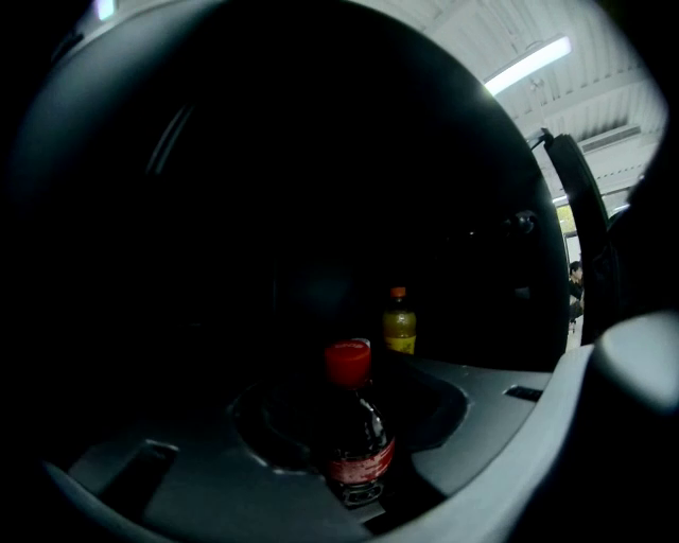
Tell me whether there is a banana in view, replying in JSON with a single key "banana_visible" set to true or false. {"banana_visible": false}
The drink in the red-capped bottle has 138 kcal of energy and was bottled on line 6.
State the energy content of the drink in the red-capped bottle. 138 kcal
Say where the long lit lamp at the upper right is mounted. The lamp is on the white ceiling.
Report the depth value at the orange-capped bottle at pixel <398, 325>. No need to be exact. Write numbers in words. Twenty-six centimetres
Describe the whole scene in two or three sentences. A wide-angle view shows a mostly dark interior with a grey surface in the foreground. A dark bottle with a red cap and label stands near the front, and a bottle of yellow liquid with an orange cap is further back. At the upper right, a bright ceiling with a long light is visible, and a person can be partly seen at the right.
